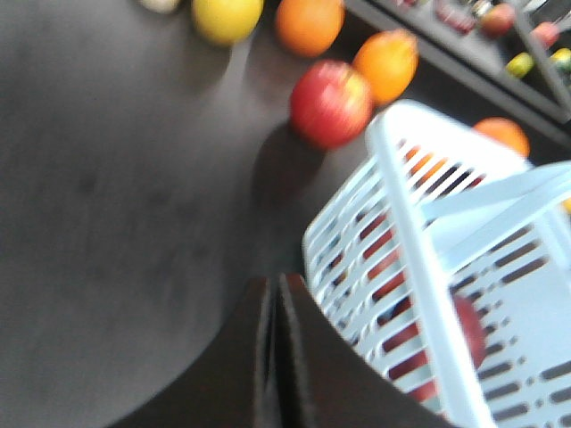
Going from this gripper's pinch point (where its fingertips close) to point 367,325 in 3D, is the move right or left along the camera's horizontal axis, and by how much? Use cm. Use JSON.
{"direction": "right", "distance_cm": 5.7}

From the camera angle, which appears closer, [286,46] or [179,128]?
[179,128]

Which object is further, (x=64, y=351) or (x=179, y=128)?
(x=179, y=128)

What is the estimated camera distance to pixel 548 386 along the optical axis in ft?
1.12

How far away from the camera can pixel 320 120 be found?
472 millimetres

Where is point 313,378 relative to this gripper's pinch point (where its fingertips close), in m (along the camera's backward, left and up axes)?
(0.050, -0.006, 0.001)

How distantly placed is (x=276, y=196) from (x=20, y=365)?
261 mm

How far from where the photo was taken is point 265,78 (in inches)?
22.35

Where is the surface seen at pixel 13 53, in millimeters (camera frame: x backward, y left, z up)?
(-385, 226, 121)

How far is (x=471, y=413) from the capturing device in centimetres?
19.6

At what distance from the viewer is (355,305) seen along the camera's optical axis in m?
0.29

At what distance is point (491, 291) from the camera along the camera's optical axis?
40.6cm

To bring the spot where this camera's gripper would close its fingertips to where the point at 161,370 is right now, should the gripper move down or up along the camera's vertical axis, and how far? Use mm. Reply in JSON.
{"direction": "down", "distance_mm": 88}

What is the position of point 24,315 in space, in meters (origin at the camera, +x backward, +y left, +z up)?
(-0.271, 0.152, -0.075)

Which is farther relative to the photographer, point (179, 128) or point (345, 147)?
point (345, 147)

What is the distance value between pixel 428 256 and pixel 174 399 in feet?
0.67

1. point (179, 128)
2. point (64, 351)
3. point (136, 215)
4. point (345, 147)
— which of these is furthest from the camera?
point (345, 147)

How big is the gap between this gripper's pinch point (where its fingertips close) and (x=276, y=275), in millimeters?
273

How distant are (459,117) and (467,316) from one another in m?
0.52

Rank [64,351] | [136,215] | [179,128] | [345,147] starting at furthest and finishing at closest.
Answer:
[345,147]
[179,128]
[136,215]
[64,351]

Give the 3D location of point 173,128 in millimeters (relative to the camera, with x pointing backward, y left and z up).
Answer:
(-432, 99, 63)

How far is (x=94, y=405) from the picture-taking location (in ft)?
0.86

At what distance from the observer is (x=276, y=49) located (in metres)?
0.62

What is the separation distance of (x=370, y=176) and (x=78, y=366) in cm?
22.6

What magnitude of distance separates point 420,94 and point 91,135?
573mm

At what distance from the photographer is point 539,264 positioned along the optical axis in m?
0.39

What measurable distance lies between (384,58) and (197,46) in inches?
10.19
